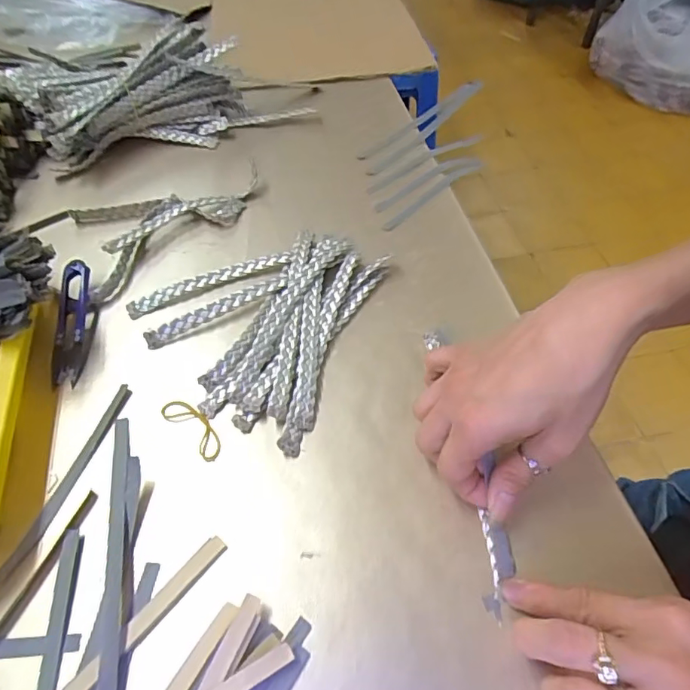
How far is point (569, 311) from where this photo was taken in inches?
9.95

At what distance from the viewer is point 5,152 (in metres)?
0.47

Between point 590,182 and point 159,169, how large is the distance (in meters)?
1.64

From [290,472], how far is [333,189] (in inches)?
10.86

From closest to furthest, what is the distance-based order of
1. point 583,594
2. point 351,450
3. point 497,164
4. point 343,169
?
point 583,594, point 351,450, point 343,169, point 497,164

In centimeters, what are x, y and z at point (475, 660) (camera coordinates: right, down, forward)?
(6.5, 15.8, 25.8)

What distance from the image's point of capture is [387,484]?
31.0cm

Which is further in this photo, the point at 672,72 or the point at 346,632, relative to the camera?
the point at 672,72

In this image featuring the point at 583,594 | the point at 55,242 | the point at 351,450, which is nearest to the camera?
the point at 583,594

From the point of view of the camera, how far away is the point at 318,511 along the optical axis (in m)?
0.30

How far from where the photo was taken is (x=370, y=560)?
0.28 m

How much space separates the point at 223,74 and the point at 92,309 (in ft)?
0.94

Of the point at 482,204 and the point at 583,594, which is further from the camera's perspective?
the point at 482,204

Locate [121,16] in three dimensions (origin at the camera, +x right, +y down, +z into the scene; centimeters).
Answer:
(-30.7, -45.1, 70.3)

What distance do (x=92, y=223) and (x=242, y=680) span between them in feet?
1.25

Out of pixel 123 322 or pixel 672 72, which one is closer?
pixel 123 322

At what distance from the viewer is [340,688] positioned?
250mm

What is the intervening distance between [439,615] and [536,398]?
0.410 ft

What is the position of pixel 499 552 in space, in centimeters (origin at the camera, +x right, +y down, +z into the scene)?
(8.5, 11.4, 28.4)

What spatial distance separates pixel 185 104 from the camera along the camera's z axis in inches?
20.34

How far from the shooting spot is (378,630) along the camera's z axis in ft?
0.87

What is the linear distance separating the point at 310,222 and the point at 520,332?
9.57 inches

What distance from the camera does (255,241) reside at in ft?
1.44
